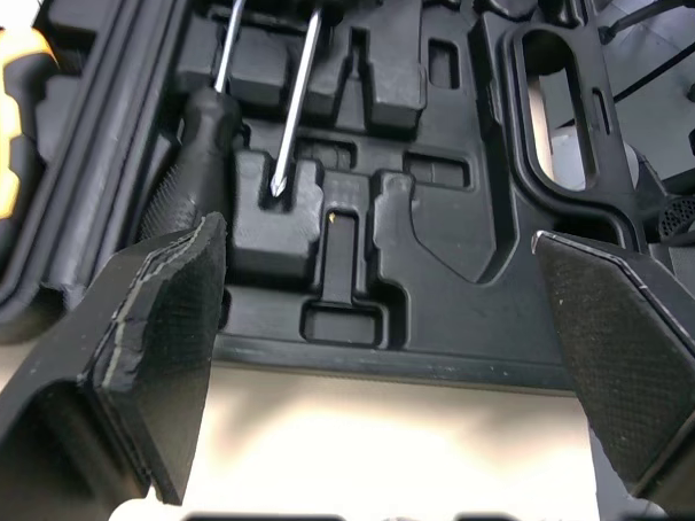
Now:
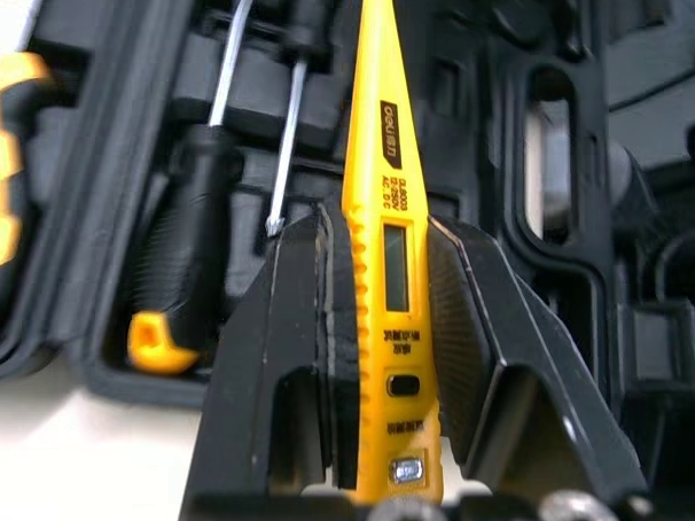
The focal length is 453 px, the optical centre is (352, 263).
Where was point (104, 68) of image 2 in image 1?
[110, 44]
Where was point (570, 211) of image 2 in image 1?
[583, 162]
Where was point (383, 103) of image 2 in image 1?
moved
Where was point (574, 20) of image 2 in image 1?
out of view
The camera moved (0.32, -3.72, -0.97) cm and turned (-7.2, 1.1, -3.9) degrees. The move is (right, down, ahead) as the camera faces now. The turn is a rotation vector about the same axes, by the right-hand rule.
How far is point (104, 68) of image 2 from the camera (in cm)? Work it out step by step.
In image 1: (110, 44)
Lens distortion: small
With the camera's turn undone = (110, 44) rotated by (7.2, -1.1, 3.9) degrees = (99, -52)
Parallax in y = -52 - 68 = -120 px
Pixels from centre = -52 - 263 = -315 px
Depth = (focal length · move down - pixels from centre · move ahead) / parallax = (453 · (-3.72) - (-315) · (-0.97)) / (-120) = (-1685.16 - 305.55) / (-120) = -1990.71 / (-120) = 16.6 cm
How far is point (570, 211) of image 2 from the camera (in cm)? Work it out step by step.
In image 1: (583, 162)
Lens distortion: small
With the camera's turn undone = (583, 162) rotated by (7.2, -1.1, 3.9) degrees = (588, 118)
Parallax in y = 118 - 211 = -93 px
Pixels from centre = 118 - 263 = -145 px
Depth = (focal length · move down - pixels from centre · move ahead) / parallax = (453 · (-3.72) - (-145) · (-0.97)) / (-93) = (-1685.16 - 140.65) / (-93) = -1825.81 / (-93) = 19.6 cm
